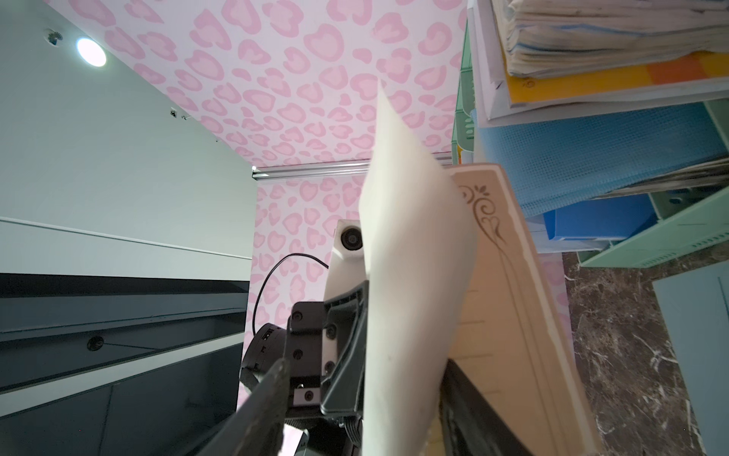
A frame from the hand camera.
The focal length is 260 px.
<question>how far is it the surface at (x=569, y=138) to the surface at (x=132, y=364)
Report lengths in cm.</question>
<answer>233.6 centimeters or so.</answer>
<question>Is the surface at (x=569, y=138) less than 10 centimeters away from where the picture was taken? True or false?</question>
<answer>false</answer>
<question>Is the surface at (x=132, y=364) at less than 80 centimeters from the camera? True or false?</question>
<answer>false</answer>
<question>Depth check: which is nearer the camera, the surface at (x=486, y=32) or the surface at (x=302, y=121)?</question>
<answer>The surface at (x=486, y=32) is nearer.</answer>
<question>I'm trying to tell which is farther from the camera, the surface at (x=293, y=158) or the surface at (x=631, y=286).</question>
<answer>I'd go with the surface at (x=293, y=158).</answer>
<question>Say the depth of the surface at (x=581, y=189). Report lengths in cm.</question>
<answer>The surface at (x=581, y=189) sits about 25.8 centimeters away.</answer>
